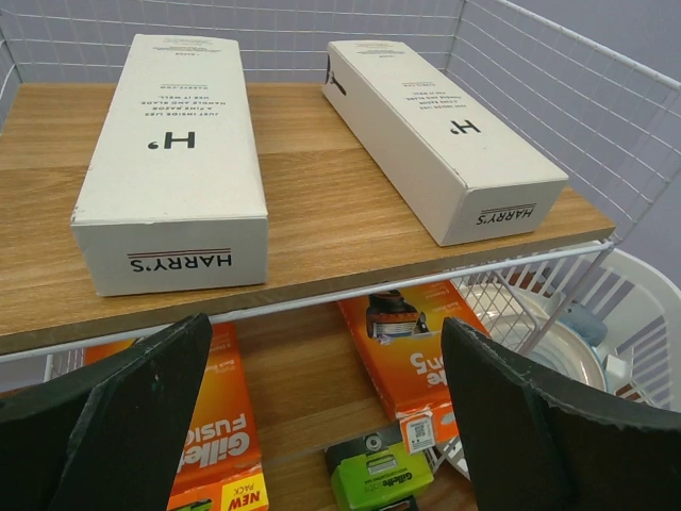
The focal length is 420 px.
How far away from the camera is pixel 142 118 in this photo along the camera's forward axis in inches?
6.28

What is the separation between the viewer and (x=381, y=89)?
0.714 ft

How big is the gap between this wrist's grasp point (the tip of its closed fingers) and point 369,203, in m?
0.07

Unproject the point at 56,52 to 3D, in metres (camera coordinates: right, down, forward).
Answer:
(-0.169, -0.120, 0.239)

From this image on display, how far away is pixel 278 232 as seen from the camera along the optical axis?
17.5cm

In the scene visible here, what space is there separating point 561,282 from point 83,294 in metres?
0.74

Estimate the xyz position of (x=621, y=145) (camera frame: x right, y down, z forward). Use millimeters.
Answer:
(142, -59, 212)

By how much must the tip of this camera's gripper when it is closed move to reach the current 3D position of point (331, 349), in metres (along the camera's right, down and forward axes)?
(-0.005, 0.048, 0.182)

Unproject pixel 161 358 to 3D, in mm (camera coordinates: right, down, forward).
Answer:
(-49, 26, 109)

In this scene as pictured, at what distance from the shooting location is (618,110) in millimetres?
211

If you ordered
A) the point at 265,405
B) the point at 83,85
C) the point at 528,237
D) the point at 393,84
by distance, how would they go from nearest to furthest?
the point at 528,237 → the point at 393,84 → the point at 83,85 → the point at 265,405

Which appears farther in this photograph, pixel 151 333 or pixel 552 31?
pixel 552 31

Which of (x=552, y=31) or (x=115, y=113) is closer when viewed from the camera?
(x=115, y=113)

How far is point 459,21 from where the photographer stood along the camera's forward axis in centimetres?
30.9

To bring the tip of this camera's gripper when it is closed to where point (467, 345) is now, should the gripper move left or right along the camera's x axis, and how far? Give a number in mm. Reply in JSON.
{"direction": "right", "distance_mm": 43}

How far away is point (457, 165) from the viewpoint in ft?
0.56

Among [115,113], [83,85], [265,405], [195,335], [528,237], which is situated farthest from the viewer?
[265,405]

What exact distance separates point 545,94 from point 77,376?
0.27 m

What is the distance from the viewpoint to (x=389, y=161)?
213mm

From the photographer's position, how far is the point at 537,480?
77mm

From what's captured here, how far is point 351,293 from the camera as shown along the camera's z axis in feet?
0.56

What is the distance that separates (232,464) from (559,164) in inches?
10.34

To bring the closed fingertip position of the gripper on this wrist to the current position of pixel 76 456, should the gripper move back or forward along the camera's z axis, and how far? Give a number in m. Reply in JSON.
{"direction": "back", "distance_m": 0.074}

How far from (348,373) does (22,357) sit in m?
0.22

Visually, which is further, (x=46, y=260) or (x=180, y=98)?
(x=180, y=98)

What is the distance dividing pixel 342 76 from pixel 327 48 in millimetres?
53

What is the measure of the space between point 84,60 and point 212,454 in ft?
0.81
